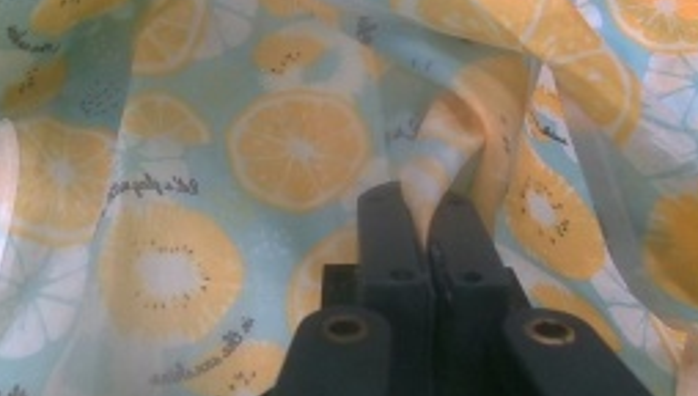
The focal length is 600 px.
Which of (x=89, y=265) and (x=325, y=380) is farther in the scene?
(x=89, y=265)

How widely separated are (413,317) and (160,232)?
0.124m

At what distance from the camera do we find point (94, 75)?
0.692 ft

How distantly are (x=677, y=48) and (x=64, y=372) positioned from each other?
24.5cm

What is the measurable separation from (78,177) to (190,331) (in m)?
0.069

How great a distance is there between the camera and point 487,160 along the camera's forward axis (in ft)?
0.413

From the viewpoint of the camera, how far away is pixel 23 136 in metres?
0.203

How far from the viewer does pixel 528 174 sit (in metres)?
0.198

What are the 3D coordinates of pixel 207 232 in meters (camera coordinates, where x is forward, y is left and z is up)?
(0.188, 0.044, -0.011)

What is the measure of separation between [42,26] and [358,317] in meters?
0.162

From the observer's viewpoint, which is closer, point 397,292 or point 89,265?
point 397,292

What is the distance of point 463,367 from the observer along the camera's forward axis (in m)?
0.081

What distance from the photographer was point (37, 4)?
0.587ft

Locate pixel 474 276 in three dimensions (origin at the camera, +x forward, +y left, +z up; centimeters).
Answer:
(8.3, -1.8, -1.1)

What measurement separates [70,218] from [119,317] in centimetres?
3.8

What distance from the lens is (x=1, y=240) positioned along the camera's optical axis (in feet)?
0.590

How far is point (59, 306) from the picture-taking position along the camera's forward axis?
17.6 cm

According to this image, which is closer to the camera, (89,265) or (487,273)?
(487,273)

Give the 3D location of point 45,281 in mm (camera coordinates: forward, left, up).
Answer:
(180, 92, -25)

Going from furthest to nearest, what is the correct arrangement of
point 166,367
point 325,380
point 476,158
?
1. point 166,367
2. point 476,158
3. point 325,380

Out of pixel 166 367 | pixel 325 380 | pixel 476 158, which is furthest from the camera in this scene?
pixel 166 367

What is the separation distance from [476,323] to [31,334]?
145mm

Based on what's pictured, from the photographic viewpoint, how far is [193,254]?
185 millimetres
